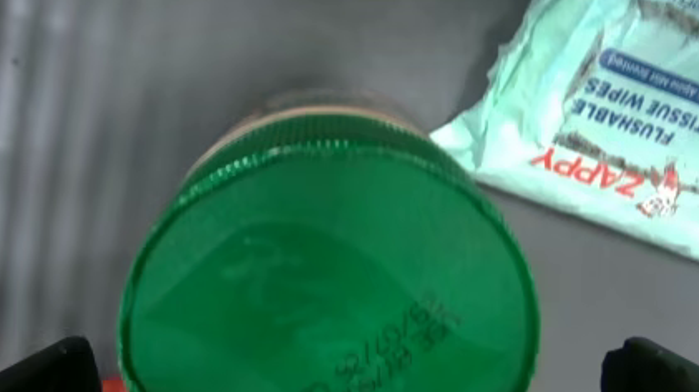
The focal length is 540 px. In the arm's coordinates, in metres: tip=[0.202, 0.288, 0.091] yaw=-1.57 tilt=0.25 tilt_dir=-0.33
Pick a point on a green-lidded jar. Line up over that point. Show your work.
Green-lidded jar: pixel (331, 314)
Where the gripper would land: (355, 366)
Gap right in the picture ~ -0.004 m
Gap up in the picture ~ 0.017 m
Picture right, in the arm's axes = (cos(yaw), sin(yaw)) = (cos(-1.57), sin(-1.57)) = (0.001, -1.000)
Picture up, in the arm's axes = (-sin(yaw), cos(yaw)) = (1.000, 0.001)
Move = gap right * picture right + gap up * picture up = -0.004 * (0.001, -1.000) + 0.017 * (1.000, 0.001) = (0.017, 0.004) m
Target = tip + move = (0.202, 0.288) + (0.017, 0.004) = (0.219, 0.292) m
Length of the move = sqrt(0.017**2 + 0.004**2) = 0.017 m
Lined up to begin with (within 0.02 m)? 0.017 < 0.02, so yes
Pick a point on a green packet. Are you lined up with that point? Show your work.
Green packet: pixel (678, 115)
Where the gripper would land: (355, 366)
Gap right in the picture ~ 0.084 m
Gap up in the picture ~ 0.039 m
Picture right, in the arm's axes = (cos(yaw), sin(yaw)) = (cos(-1.57), sin(-1.57)) = (0.001, -1.000)
Picture up, in the arm's axes = (-sin(yaw), cos(yaw)) = (1.000, 0.001)
Move = gap right * picture right + gap up * picture up = 0.084 * (0.001, -1.000) + 0.039 * (1.000, 0.001) = (0.039, -0.084) m
Target = tip + move = (0.202, 0.288) + (0.039, -0.084) = (0.241, 0.204) m
Length of the move = sqrt(0.039**2 + (-0.084)**2) = 0.093 m
Lined up (within 0.02 m)? 0.093 >= 0.02, so no
